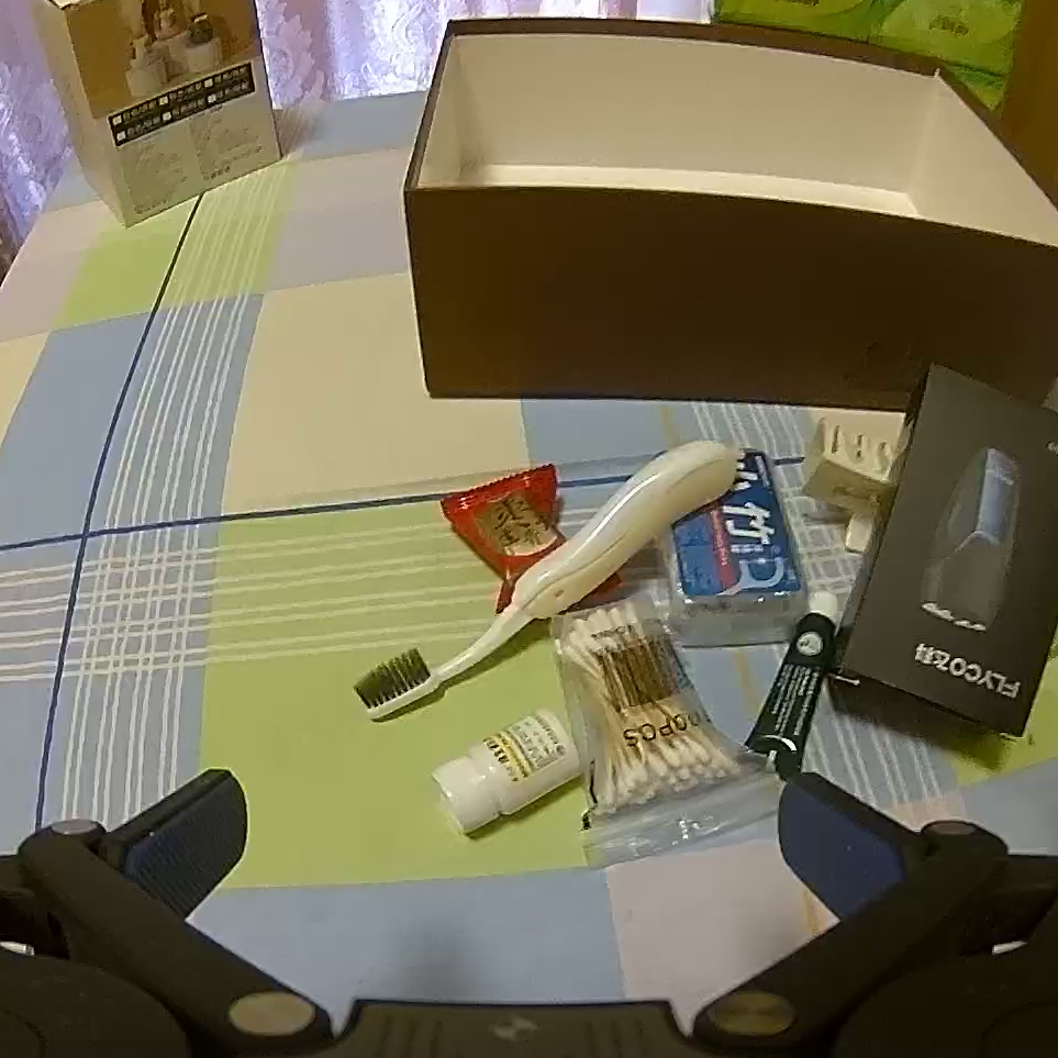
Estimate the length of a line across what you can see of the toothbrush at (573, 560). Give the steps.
Actual size ~ 17.7 cm
Opposite edges: (368, 711), (732, 445)
Size in the image = sqrt((732 - 368)**2 + (711 - 445)**2) = 451 px
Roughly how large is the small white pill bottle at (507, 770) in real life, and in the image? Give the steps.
Actual size ~ 4.8 cm
Opposite edges: (445, 805), (569, 736)
Size in the image = sqrt((569 - 445)**2 + (805 - 736)**2) = 142 px
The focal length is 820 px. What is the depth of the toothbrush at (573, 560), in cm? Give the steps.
Depth = focal length * actual size / size in the image = 820 * 17.7 / 451 = 32.2 cm
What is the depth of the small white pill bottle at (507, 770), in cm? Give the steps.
Depth = focal length * actual size / size in the image = 820 * 4.8 / 142 = 27.7 cm
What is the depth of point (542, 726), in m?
0.278
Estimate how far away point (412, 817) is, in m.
0.288
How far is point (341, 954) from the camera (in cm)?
25.9
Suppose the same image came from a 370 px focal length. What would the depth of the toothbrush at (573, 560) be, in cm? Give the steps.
Depth = focal length * actual size / size in the image = 370 * 17.7 / 451 = 14.5 cm
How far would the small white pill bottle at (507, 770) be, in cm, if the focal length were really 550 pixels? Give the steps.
Depth = focal length * actual size / size in the image = 550 * 4.8 / 142 = 18.6 cm
